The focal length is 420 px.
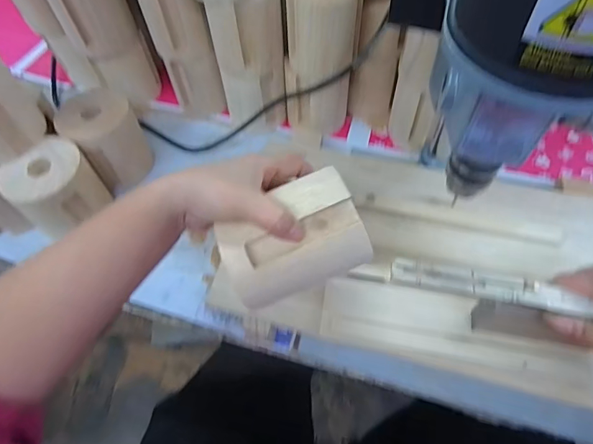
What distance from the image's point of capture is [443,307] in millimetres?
389

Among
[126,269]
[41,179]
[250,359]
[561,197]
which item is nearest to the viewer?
[126,269]

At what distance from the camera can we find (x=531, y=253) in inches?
16.56

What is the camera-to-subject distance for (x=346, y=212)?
0.975ft

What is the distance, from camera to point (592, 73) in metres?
0.163

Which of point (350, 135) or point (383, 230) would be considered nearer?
point (383, 230)

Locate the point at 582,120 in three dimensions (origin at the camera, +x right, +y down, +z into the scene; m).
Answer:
(0.174, -0.063, 0.246)

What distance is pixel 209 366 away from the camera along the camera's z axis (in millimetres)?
543

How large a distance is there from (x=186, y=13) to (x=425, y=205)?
331mm

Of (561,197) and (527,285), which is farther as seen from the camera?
(561,197)

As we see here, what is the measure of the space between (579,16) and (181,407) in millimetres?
530

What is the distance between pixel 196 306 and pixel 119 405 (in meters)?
0.766

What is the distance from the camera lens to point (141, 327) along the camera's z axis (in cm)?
107.2

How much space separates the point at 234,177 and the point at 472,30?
0.182 metres

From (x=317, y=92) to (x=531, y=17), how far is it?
0.337m

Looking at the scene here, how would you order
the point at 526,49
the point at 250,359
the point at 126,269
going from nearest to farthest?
the point at 526,49
the point at 126,269
the point at 250,359

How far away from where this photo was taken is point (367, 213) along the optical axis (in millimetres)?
446

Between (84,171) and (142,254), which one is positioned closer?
(142,254)

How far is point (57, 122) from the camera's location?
0.443 m

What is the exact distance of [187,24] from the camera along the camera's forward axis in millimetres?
437

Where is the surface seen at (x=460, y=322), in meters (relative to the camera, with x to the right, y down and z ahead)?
(0.146, 0.087, 0.387)

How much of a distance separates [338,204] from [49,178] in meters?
0.295

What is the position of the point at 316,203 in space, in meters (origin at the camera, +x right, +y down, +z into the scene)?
(0.014, -0.014, 0.294)
